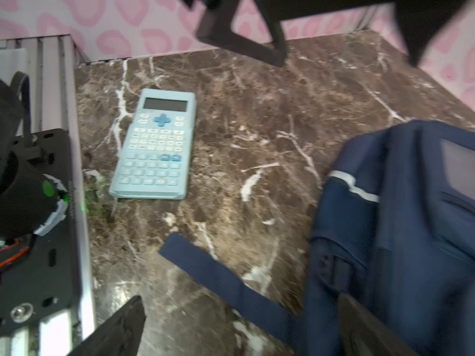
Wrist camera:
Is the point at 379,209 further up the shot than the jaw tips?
Yes.
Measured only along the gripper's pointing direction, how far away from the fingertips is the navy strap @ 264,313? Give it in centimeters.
5.5 cm forward.
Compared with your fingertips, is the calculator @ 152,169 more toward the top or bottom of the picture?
The calculator @ 152,169 is nearer the top of the picture than the fingertips.
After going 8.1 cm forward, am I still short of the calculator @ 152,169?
Yes
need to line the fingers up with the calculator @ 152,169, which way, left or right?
Should be left.
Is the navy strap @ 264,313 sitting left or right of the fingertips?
Right for the navy strap @ 264,313.
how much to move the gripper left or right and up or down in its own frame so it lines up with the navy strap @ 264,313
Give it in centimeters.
Shift 2.6 cm right and 10.8 cm down.
